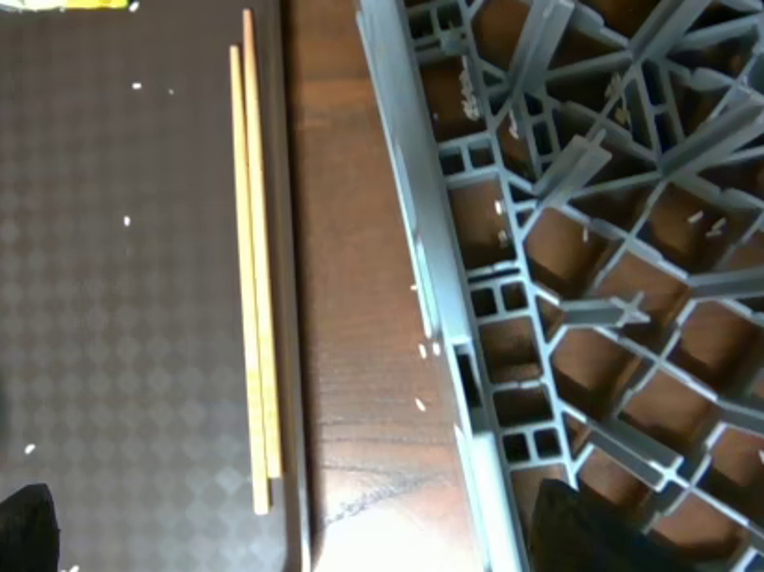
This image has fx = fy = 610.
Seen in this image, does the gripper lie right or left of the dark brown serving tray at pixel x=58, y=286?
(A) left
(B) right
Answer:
B
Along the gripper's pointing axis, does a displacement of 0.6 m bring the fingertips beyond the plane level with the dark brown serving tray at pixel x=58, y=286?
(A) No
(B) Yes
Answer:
B
